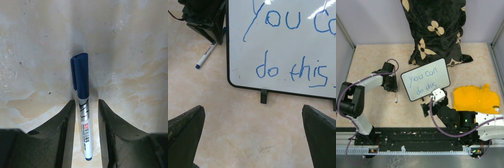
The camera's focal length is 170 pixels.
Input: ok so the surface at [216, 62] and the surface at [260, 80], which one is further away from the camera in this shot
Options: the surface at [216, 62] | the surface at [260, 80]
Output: the surface at [216, 62]
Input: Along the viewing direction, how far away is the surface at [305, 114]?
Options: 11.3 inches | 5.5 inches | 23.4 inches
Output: 5.5 inches
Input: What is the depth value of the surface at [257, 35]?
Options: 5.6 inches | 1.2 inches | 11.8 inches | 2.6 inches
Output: 11.8 inches
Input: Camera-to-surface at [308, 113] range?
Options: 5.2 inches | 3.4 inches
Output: 5.2 inches
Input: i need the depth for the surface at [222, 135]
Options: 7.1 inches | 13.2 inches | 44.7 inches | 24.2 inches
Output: 13.2 inches
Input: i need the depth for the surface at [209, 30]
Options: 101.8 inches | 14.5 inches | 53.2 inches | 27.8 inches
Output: 14.5 inches
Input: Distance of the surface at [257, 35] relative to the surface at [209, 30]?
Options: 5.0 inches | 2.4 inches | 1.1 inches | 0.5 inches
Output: 5.0 inches
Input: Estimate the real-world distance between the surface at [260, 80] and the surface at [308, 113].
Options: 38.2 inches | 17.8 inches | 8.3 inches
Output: 8.3 inches
